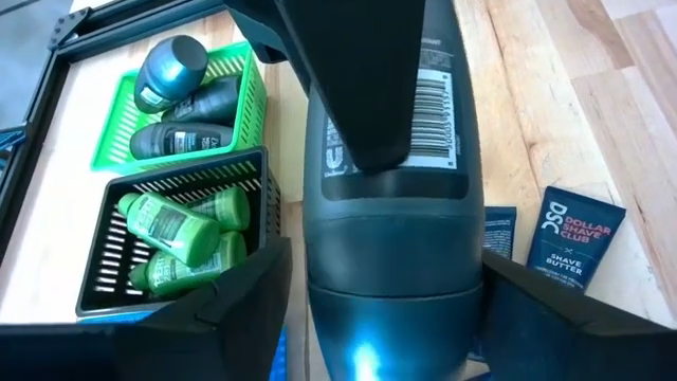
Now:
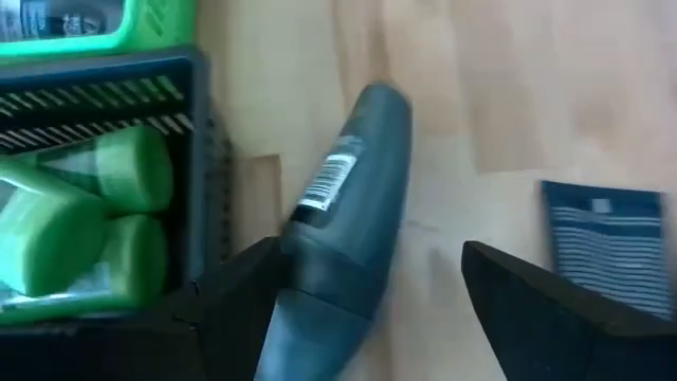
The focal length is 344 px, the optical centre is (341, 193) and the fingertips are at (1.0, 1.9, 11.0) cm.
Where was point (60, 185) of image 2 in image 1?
[202, 215]
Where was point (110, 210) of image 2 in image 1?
[222, 228]
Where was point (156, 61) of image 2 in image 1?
[245, 154]
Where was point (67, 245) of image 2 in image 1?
[204, 243]
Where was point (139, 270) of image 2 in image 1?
[233, 259]
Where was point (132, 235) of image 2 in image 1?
[231, 241]
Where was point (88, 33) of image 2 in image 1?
[212, 144]
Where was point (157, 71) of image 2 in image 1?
[245, 158]
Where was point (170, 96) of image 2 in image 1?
[251, 170]
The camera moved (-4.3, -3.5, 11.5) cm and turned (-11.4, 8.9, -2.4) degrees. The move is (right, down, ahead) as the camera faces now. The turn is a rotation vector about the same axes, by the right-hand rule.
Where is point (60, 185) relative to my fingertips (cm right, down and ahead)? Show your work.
Same point in image 1: (202, 215)
Lens distortion: small
Without the rotation = (202, 215) rotated by (11.4, -8.9, 2.4) degrees = (134, 138)
Parallax in x = 134 - 60 = 74 px
Pixels from centre = 134 - 341 = -207 px
Depth = (focal length * move right - pixels from centre * move ahead) / parallax = (344 * (-4.3) - (-207) * 11.5) / 74 = (-1479.2 - (-2380.5)) / 74 = 901.3 / 74 = 12.2 cm
Right of the camera = (x - centre x) * depth / focal length = (60 - 341) * 12.2 / 344 = -10.0 cm
Down from the camera = (y - centre y) * depth / focal length = (185 - 193) * 12.2 / 344 = -0.3 cm
From the fingertips = (right, down, depth) - fingertips = (-10.0, -0.3, 12.2) - (1.0, 1.9, 11.0) = (-11.0, -2.2, 1.2) cm
Would the fingertips close on that exact spot? no
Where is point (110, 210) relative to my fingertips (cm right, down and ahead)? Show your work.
Same point in image 1: (222, 228)
Lens distortion: small
Without the rotation = (222, 228) rotated by (11.4, -8.9, 2.4) degrees = (158, 153)
Parallax in y = 153 - 210 = -57 px
Pixels from centre = 153 - 193 = -40 px
Depth = (focal length * move down - pixels from centre * move ahead) / parallax = (344 * (-3.5) - (-40) * 11.5) / (-57) = (-1204 - (-460)) / (-57) = -744 / (-57) = 13.1 cm
Right of the camera = (x - centre x) * depth / focal length = (110 - 341) * 13.1 / 344 = -8.8 cm
Down from the camera = (y - centre y) * depth / focal length = (210 - 193) * 13.1 / 344 = 0.6 cm
From the fingertips = (right, down, depth) - fingertips = (-8.8, 0.6, 13.1) - (1.0, 1.9, 11.0) = (-9.8, -1.3, 2.1) cm
Would the fingertips close on that exact spot? no
